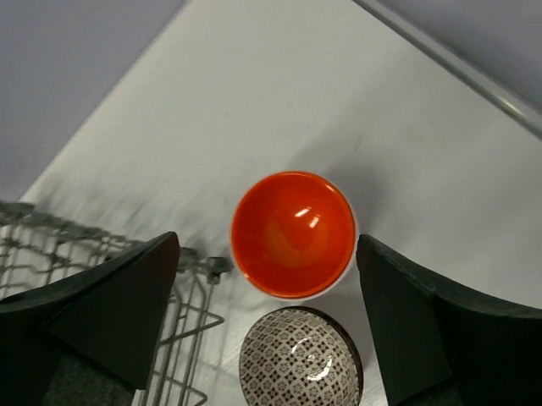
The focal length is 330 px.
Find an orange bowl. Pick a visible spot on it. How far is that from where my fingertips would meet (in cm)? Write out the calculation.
Where the fingertips would meet: at (265, 242), depth ≈ 14.9 cm
Orange bowl: at (292, 236), depth ≈ 32.7 cm
Ahead = object depth - fingertip depth = 32.7 - 14.9 = 17.8 cm
Right of the fingertips ≈ 2.0 cm
Down from the fingertips ≈ 1.6 cm
Total distance = √(ahead² + right² + down²) = √(17.8² + 2.0² + 1.6²) = 18.0 cm
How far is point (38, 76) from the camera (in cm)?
45.5
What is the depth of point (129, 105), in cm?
52.7
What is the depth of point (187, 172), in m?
0.465
